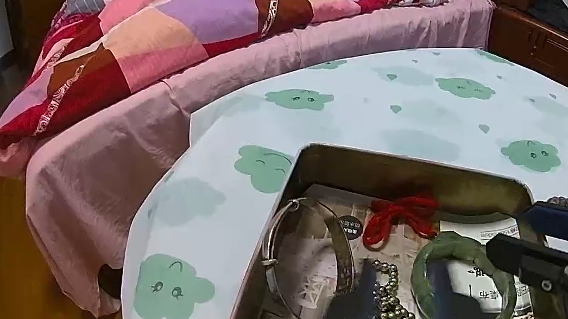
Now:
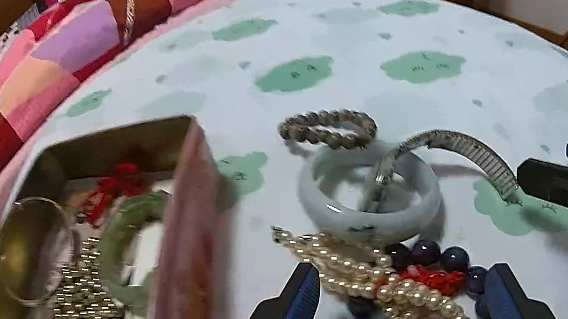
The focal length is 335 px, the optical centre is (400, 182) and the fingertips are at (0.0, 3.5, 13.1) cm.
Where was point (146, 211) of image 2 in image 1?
[452, 250]
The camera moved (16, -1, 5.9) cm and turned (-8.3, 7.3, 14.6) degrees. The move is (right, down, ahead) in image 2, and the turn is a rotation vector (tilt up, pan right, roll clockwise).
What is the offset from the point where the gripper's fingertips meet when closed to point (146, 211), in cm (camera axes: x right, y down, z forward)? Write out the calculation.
Same point in image 1: (452, 250)
Lens distortion: too large to triangulate
Depth ≈ 15.4 cm
Right of the camera ≈ -14.9 cm
Down from the camera ≈ 1.7 cm
Offset = (right, down, depth) - fingertips = (-14.9, 1.7, 15.4) - (0.0, 3.5, 13.1) = (-14.9, -1.8, 2.3) cm
If I closed now, would that point be between the fingertips? no
